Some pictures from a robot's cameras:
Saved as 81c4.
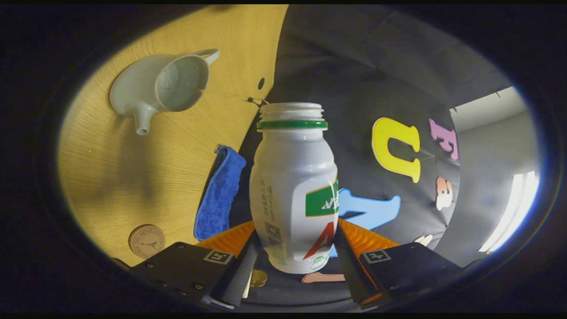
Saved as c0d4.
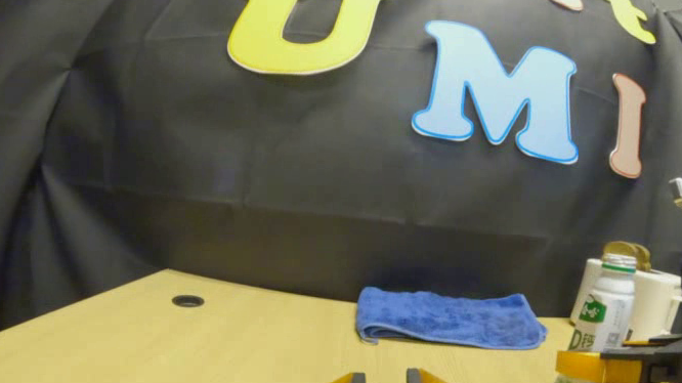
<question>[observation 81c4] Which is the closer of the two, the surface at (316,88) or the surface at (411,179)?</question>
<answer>Should be the surface at (411,179).</answer>
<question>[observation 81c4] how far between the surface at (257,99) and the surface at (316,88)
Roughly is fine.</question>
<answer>Around 327 mm, point to point.</answer>
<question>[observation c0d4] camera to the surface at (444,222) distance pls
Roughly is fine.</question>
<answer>Approximately 611 mm.</answer>
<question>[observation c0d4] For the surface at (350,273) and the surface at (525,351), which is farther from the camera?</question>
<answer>The surface at (350,273) is further away.</answer>
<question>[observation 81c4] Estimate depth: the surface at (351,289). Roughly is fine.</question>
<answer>It's 63 mm away.</answer>
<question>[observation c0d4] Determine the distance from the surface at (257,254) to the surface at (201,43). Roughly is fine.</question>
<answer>Roughly 568 mm in a straight line.</answer>
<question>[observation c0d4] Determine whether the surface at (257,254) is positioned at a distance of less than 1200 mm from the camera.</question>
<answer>Yes.</answer>
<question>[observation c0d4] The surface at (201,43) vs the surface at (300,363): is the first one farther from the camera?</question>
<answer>Yes.</answer>
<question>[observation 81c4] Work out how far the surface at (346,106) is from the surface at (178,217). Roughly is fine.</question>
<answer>Roughly 704 mm.</answer>
